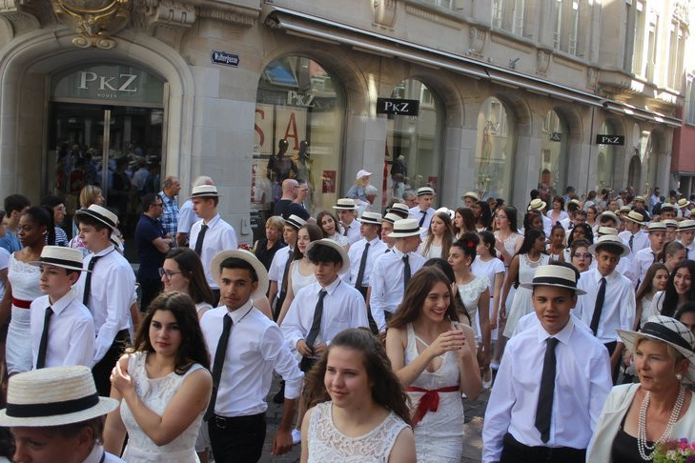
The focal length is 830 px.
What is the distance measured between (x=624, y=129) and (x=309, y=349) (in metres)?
29.0

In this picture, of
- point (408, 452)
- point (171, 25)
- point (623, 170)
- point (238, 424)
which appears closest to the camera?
point (408, 452)

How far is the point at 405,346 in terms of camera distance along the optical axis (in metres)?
4.91

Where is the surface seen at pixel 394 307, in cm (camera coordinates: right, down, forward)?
(46, 74, 817)

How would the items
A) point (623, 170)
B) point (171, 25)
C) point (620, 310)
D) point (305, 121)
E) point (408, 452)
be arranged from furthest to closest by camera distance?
point (623, 170)
point (305, 121)
point (171, 25)
point (620, 310)
point (408, 452)

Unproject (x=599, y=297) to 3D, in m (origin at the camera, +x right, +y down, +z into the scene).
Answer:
(2.23, 0.59, 7.30)

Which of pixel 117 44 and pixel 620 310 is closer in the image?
pixel 620 310

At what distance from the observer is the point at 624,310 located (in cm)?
727

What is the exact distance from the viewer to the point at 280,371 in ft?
17.0

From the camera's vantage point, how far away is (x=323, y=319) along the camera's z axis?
6522 mm

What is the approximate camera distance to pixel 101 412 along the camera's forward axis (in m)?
2.73

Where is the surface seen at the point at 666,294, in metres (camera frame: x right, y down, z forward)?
(2.75, 0.55, 7.09)

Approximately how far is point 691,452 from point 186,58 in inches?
447

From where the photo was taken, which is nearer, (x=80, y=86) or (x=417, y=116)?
(x=80, y=86)

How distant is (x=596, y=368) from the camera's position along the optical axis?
447cm

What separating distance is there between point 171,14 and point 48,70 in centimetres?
296

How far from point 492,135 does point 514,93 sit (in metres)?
1.32

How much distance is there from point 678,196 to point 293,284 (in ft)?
74.6

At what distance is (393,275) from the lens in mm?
8235

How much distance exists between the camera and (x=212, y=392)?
439 centimetres

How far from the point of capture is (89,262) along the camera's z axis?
629 centimetres

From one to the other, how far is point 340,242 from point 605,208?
12.6 m

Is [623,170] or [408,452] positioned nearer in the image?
[408,452]
